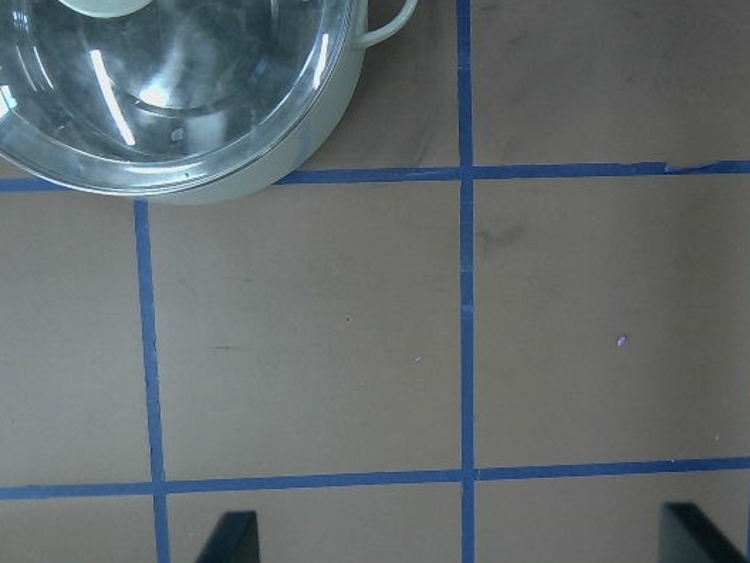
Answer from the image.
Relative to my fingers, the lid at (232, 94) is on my left.
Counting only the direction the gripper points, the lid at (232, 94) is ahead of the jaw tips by 23 cm.
